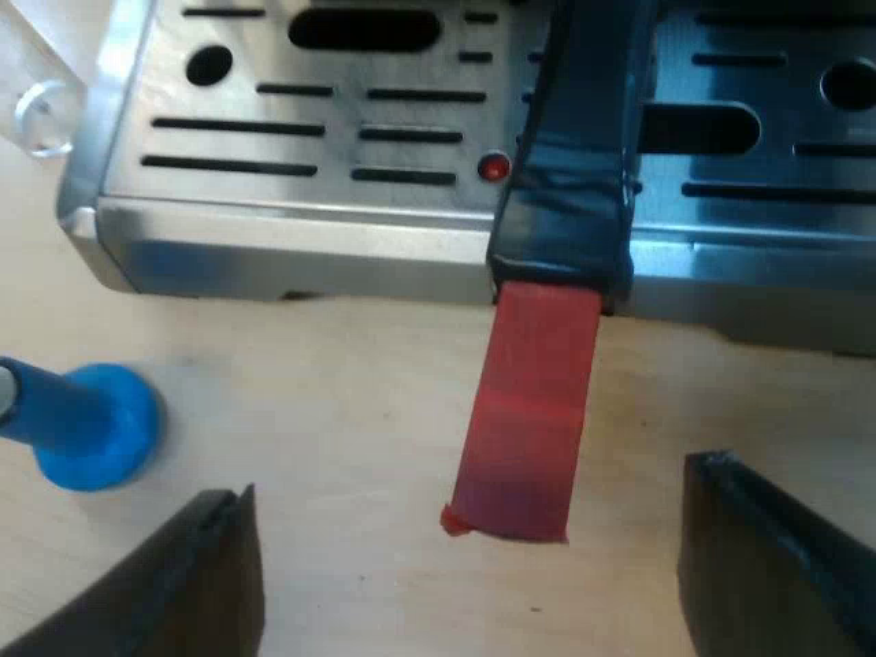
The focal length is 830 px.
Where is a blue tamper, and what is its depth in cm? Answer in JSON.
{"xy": [85, 422], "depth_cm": 30.2}
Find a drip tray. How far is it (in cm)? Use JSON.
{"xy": [342, 178], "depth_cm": 28.8}
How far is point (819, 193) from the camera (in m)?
0.260
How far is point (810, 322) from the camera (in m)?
0.273
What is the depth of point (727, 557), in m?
0.098
